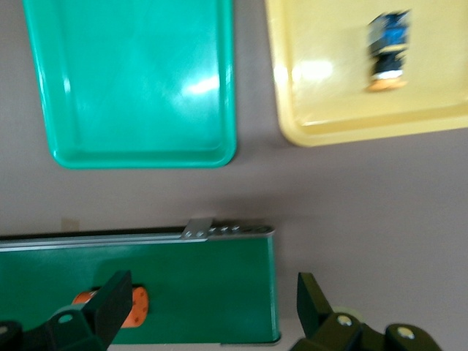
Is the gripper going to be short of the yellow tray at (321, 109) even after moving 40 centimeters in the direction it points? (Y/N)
N
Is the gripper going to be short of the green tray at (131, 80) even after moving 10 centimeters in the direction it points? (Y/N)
Y
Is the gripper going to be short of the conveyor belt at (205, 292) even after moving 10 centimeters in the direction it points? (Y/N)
Y
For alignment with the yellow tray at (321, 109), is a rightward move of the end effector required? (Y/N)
Y
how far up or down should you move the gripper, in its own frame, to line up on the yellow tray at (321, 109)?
12.2 centimeters up
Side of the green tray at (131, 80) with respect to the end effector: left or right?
left
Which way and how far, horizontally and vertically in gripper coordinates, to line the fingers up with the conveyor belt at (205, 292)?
2.6 centimeters left, 11.0 centimeters down
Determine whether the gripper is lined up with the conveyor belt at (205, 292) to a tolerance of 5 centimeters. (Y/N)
N
